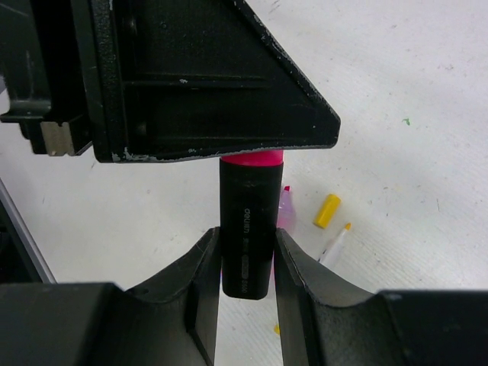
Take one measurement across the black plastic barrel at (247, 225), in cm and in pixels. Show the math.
Real size ≈ 2.5 cm
Edges: (220, 225), (275, 225)
Size in pixels = 275 − 220 = 55 px
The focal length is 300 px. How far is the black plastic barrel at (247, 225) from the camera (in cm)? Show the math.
Distance from the camera = focal length × real size / size in pixels = 300 × 2.5 / 55 = 13.6 cm
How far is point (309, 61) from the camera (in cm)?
33.1
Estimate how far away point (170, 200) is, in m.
0.33
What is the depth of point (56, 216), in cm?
36.6
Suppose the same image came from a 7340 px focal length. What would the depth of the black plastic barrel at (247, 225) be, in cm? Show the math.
Distance from the camera = focal length × real size / size in pixels = 7340 × 2.5 / 55 = 333.6 cm
